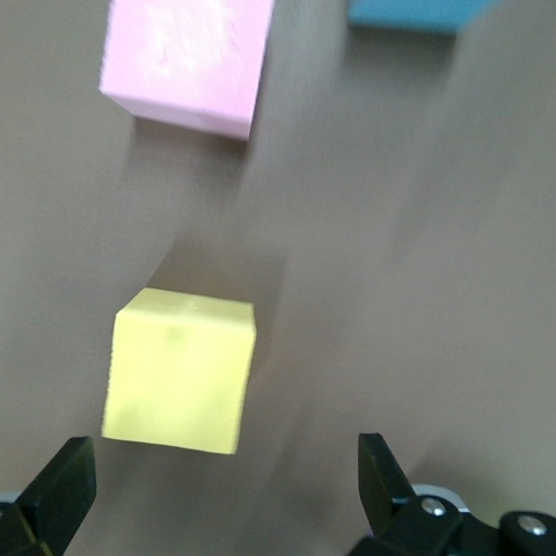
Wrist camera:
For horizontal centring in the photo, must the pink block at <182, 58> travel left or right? right
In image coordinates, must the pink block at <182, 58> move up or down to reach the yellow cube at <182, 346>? down
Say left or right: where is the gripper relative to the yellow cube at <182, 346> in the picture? right
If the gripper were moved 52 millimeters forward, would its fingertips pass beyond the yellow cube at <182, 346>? Yes
